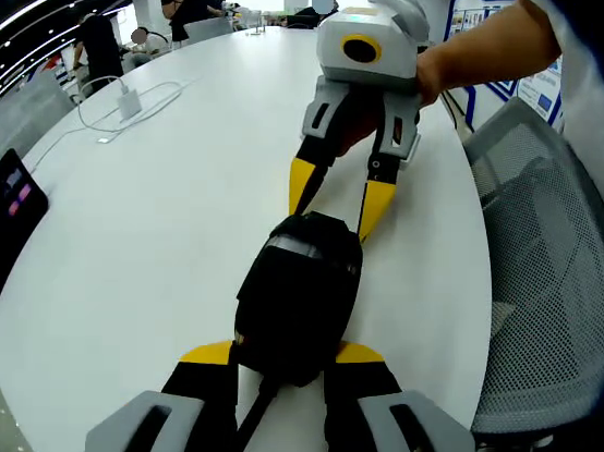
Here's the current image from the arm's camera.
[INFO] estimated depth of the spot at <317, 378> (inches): 5.0
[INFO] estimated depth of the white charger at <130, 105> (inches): 12.1
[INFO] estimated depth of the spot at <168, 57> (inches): 27.9
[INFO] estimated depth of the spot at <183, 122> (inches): 12.0
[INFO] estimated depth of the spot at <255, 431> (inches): 4.0
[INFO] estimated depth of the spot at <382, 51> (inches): 4.6
